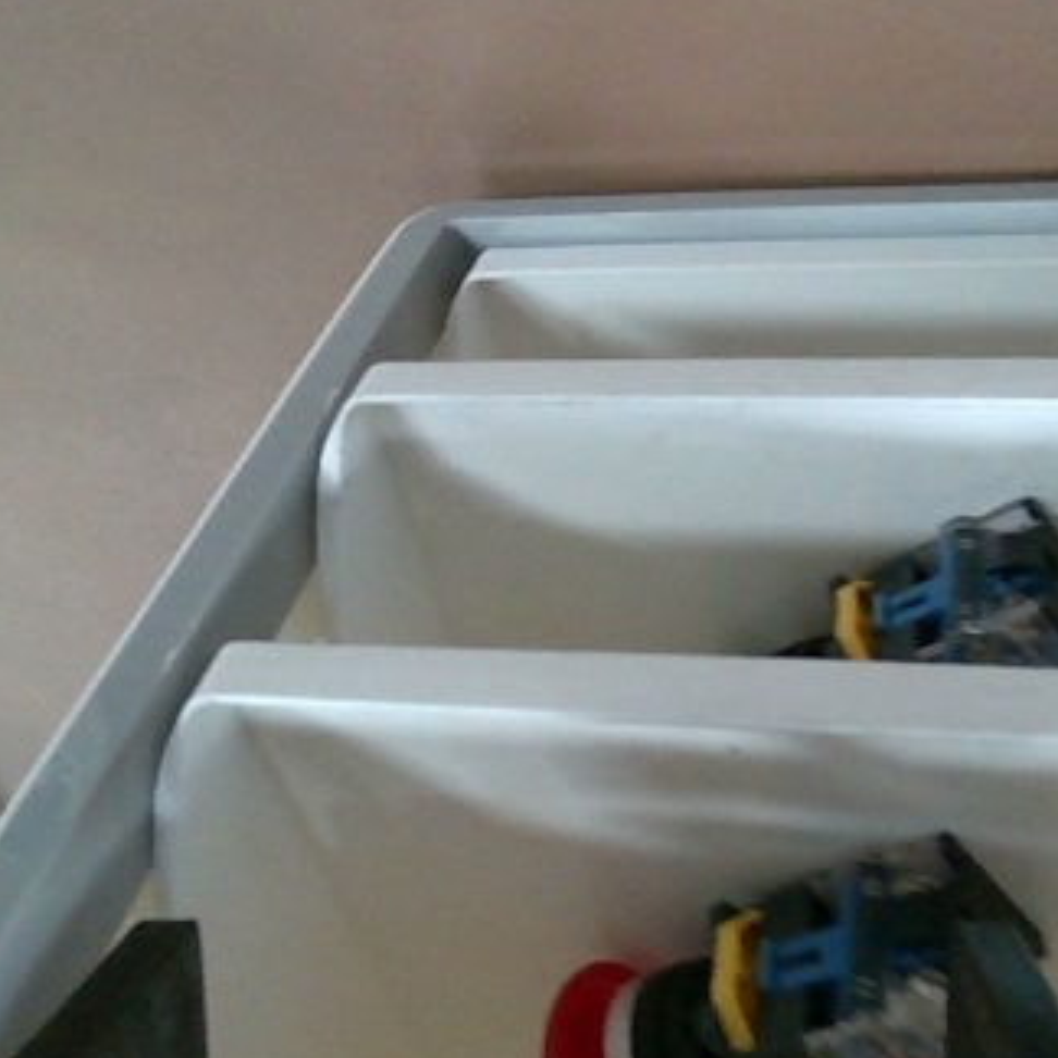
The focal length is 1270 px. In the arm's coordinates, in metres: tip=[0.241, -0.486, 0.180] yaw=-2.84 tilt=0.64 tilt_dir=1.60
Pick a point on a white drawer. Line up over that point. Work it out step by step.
White drawer: pixel (419, 801)
Going straight down, the gripper lands at: (577, 995)
Offset right in the image ≈ -0.034 m
Offset up in the image ≈ -0.007 m, after correcting for the viewing angle (in raw pixels, the point is above the landing spot)
Image right, in the arm's axes = (cos(yaw), sin(yaw)) = (cos(-2.84), sin(-2.84)) = (-0.955, -0.297)
Image up, in the arm's axes = (-sin(yaw), cos(yaw)) = (0.297, -0.955)
Move = offset right × image right + offset up × image up = -0.034 × (-0.955, -0.297) + (-0.007) × (0.297, -0.955) = (0.030, 0.017) m
Target = tip + move = (0.241, -0.486) + (0.030, 0.017) = (0.271, -0.469) m
Length of the move = √(0.030² + 0.017²) = 0.034 m
Lined up already (within 0.02 m)? 0.034 ≥ 0.02, so no
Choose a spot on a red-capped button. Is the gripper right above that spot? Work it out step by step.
Red-capped button: pixel (749, 1023)
Going straight down, the gripper lands at: (577, 995)
Offset right in the image ≈ 0.021 m
Offset up in the image ≈ -0.022 m
Image right, in the arm's axes = (cos(yaw), sin(yaw)) = (cos(-2.84), sin(-2.84)) = (-0.955, -0.297)
Image up, in the arm's axes = (-sin(yaw), cos(yaw)) = (0.297, -0.955)
Move = offset right × image right + offset up × image up = 0.021 × (-0.955, -0.297) + (-0.022) × (0.297, -0.955) = (-0.027, 0.015) m
Target = tip + move = (0.241, -0.486) + (-0.027, 0.015) = (0.214, -0.471) m
Length of the move = √((-0.027)² + 0.015²) = 0.031 m
Lined up (within 0.02 m)? 0.031 ≥ 0.02, so no
